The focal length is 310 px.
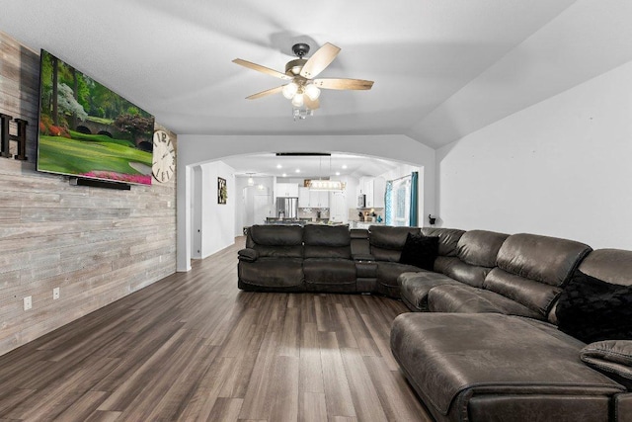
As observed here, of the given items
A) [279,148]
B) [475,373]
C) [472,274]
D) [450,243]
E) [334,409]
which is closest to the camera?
[475,373]

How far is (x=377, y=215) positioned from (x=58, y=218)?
7.95 m

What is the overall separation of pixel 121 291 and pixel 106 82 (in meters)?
2.63

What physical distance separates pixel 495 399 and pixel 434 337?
51 cm

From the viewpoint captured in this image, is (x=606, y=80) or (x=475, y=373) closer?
(x=475, y=373)

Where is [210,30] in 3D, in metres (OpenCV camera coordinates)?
(-0.85, -1.46, 2.51)

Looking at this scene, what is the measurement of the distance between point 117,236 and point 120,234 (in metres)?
0.09

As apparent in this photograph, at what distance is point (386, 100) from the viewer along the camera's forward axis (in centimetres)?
415

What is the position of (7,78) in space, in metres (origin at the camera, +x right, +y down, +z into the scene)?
(-2.61, -1.12, 2.64)

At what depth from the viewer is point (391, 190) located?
8.87m

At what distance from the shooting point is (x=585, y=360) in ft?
5.20

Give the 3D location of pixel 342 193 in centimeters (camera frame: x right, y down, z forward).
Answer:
(105, -71, 1248)

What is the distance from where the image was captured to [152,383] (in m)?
2.16

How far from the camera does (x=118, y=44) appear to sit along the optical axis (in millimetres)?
2783

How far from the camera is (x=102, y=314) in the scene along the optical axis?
11.6 ft

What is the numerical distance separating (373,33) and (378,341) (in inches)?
106

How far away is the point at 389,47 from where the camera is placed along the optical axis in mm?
2787

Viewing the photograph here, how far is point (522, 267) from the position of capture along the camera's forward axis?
9.19 ft

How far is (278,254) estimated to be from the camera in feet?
16.1

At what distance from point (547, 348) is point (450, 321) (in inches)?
21.2

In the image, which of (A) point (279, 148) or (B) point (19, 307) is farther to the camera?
(A) point (279, 148)

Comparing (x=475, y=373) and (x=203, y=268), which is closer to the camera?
(x=475, y=373)

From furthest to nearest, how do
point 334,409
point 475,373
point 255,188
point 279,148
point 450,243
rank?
point 255,188, point 279,148, point 450,243, point 334,409, point 475,373
